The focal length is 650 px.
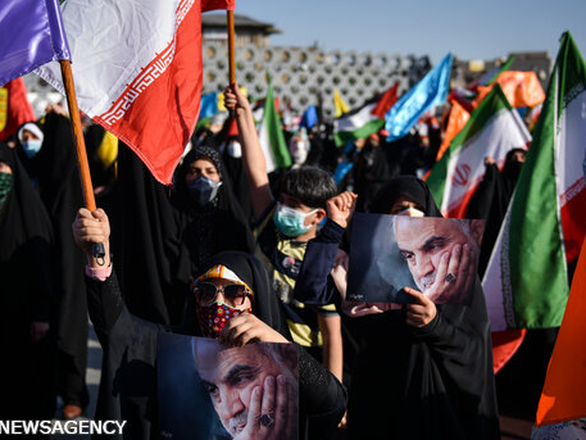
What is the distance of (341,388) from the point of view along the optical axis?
1.78m

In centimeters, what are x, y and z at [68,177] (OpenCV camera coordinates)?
(-141, -27, 407)

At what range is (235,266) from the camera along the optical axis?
1917 mm

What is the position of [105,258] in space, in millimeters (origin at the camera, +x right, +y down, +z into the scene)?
(-528, 108, 1829)

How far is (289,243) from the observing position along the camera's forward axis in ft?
9.29

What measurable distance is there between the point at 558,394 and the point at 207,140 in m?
5.30

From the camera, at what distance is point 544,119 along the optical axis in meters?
3.49

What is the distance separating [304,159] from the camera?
1056 cm

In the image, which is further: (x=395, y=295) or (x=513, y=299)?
(x=513, y=299)

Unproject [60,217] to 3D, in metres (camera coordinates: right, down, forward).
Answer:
(-1.38, -0.02, 3.85)

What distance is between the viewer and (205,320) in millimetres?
1833

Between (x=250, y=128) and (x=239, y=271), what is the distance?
46.9 inches

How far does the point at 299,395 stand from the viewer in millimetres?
1576

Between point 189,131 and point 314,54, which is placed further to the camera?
point 314,54

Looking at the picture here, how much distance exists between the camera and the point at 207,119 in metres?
11.3

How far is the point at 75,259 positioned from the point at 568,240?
106 inches

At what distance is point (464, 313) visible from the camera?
226 cm

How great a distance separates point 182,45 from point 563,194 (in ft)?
7.10

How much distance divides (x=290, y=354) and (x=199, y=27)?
145 centimetres

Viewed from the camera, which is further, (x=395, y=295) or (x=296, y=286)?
(x=296, y=286)

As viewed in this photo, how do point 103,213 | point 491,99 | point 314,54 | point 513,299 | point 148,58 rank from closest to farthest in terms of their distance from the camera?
1. point 103,213
2. point 148,58
3. point 513,299
4. point 491,99
5. point 314,54

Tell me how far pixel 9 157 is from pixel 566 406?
3127 mm

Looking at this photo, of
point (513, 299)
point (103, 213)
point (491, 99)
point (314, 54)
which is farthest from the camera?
point (314, 54)
